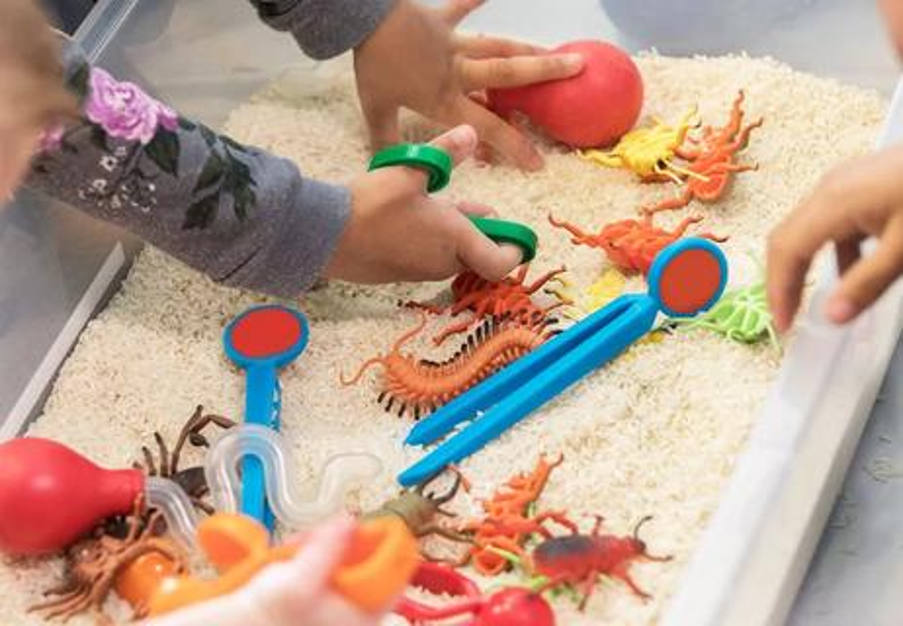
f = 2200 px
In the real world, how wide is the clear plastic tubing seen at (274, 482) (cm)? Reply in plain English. 3.7 cm wide.
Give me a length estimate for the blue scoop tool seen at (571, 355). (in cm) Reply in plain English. Best guess, 14.5 cm.
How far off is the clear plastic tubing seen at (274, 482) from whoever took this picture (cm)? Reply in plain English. 79.6 cm.
